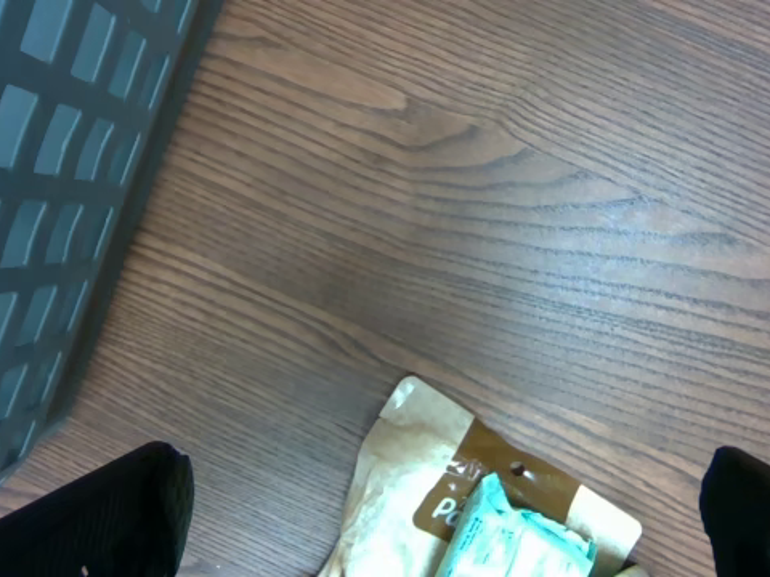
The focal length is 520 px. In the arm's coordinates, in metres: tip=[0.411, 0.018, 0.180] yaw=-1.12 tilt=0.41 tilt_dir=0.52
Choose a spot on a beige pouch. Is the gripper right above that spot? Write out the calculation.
Beige pouch: pixel (433, 449)
Where the gripper would land: (441, 337)
Error right in the image ≈ -0.003 m
Error up in the image ≈ -0.056 m
Image right, in the arm's axes = (cos(yaw), sin(yaw)) = (cos(-1.12), sin(-1.12)) = (0.436, -0.900)
Image up, in the arm's axes = (-sin(yaw), cos(yaw)) = (0.900, 0.436)
Move = error right × image right + error up × image up = -0.003 × (0.436, -0.900) + (-0.056) × (0.900, 0.436) = (-0.052, -0.022) m
Target = tip + move = (0.411, 0.018) + (-0.052, -0.022) = (0.359, -0.004) m
Distance to move = √((-0.052)² + (-0.022)²) = 0.056 m
Lined up (within 0.02 m)? 0.056 ≥ 0.02, so no
